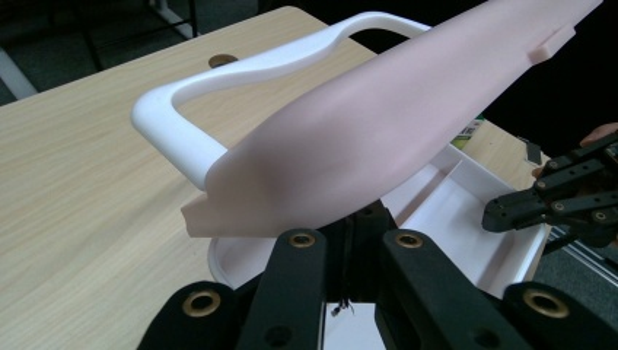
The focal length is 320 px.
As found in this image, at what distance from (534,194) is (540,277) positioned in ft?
3.754

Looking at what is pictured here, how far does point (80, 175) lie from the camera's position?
346 mm

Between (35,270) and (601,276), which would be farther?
(601,276)

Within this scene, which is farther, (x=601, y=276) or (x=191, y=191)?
(x=601, y=276)

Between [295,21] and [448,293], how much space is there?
2.142 ft

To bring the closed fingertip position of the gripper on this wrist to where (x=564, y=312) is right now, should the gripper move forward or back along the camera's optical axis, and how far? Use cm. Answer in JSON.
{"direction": "back", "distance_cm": 6.0}

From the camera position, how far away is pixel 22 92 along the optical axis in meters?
1.150

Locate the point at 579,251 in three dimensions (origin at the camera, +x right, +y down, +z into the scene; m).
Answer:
(1.038, 0.293, 1.205)

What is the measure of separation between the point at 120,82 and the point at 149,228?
9.60 inches

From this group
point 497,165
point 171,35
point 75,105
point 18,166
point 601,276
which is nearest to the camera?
point 18,166

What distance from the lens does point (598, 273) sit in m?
1.156

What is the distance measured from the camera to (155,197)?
0.345m

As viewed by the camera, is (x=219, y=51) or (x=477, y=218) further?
(x=219, y=51)

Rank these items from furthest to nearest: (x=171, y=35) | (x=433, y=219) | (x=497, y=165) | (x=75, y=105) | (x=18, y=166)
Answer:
(x=171, y=35) → (x=497, y=165) → (x=75, y=105) → (x=18, y=166) → (x=433, y=219)

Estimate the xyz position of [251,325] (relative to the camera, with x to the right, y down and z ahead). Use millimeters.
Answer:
(-9, 24, 50)

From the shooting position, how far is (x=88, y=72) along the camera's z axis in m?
1.315

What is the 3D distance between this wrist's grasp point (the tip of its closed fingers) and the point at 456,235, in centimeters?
18.2

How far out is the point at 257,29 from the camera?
1.902 ft

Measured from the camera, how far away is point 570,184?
237 mm

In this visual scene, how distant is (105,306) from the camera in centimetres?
27.4

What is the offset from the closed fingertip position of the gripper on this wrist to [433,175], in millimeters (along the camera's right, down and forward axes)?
(103, -7, 171)

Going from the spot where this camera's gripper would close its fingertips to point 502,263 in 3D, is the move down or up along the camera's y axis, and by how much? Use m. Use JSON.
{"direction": "down", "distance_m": 0.060}

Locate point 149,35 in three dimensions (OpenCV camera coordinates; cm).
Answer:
(-77.1, -67.4, 151.8)

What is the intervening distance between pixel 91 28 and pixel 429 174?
1.786 m

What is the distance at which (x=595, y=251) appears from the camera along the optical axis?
1217 millimetres

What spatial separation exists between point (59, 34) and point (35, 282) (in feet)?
5.327

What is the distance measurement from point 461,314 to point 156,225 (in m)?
0.331
